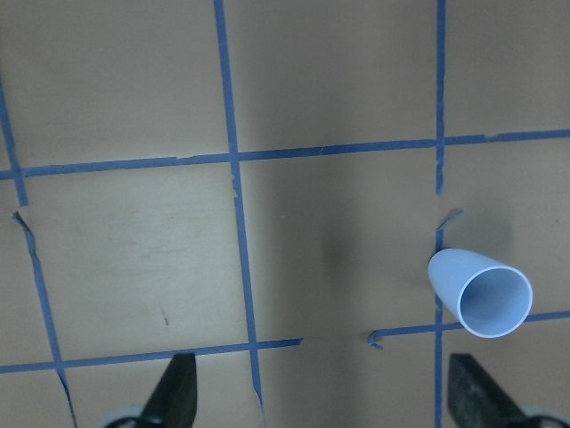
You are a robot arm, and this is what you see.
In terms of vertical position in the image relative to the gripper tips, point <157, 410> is further down.
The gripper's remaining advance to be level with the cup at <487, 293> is 31 centimetres.
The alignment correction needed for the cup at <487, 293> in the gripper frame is 22 centimetres right and 7 centimetres down.
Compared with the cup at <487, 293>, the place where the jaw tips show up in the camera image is lower.
